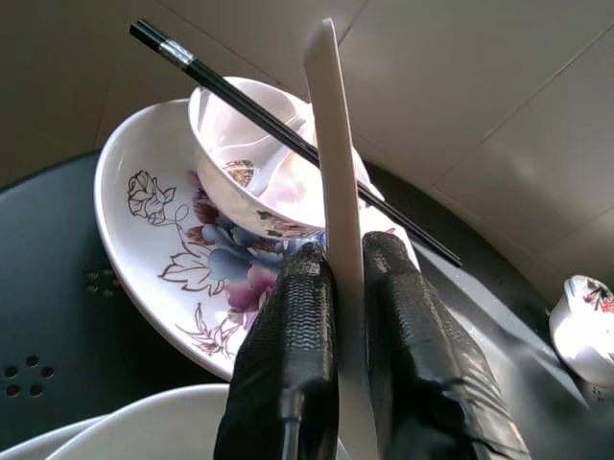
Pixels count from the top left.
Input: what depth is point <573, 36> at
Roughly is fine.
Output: Its depth is about 37 cm.
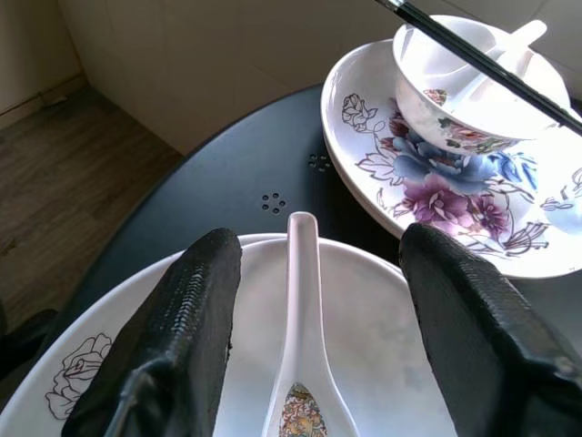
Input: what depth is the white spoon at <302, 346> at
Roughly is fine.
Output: Its depth is about 14 cm.
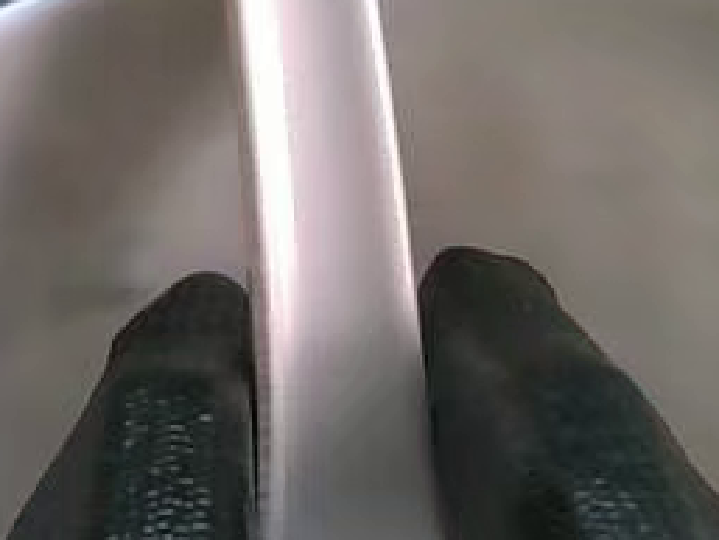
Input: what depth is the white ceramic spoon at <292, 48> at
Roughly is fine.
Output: Its depth is about 10 cm.
